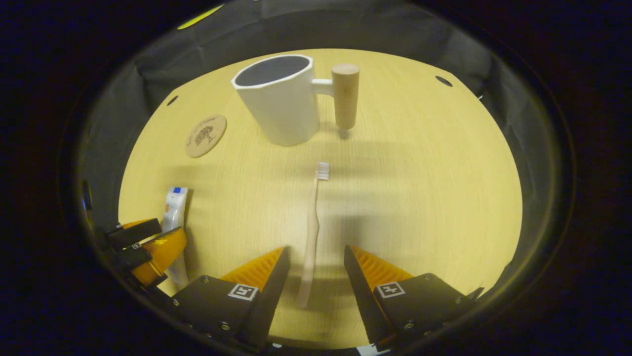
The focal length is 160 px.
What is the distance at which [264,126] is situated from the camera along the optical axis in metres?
0.158

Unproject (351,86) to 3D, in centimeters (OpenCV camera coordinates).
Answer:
(3.0, -9.2, 9.6)

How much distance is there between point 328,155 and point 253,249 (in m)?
0.149

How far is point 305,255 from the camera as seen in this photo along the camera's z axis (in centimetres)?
15.5

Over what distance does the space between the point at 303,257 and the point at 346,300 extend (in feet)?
0.258

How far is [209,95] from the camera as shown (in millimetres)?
264

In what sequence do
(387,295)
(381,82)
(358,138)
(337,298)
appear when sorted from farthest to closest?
1. (381,82)
2. (358,138)
3. (337,298)
4. (387,295)

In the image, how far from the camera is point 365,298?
7.7 centimetres

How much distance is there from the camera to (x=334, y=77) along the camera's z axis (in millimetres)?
91

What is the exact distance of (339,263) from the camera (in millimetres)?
154

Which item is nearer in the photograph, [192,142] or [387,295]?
[387,295]

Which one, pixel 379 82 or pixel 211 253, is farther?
pixel 379 82

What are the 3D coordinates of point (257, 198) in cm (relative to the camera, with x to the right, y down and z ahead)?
(-6.2, 0.6, 18.1)

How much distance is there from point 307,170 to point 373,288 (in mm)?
150

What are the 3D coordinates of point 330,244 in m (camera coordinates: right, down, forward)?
(0.020, 0.060, 0.160)

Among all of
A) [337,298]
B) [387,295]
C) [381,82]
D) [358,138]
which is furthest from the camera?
[381,82]

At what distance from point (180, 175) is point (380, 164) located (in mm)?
296

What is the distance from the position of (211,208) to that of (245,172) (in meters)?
0.071

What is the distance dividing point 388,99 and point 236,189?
0.285 m

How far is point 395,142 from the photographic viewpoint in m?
0.186

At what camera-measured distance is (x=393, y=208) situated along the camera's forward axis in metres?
0.164

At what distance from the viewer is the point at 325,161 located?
0.184m

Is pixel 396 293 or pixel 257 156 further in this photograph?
pixel 257 156
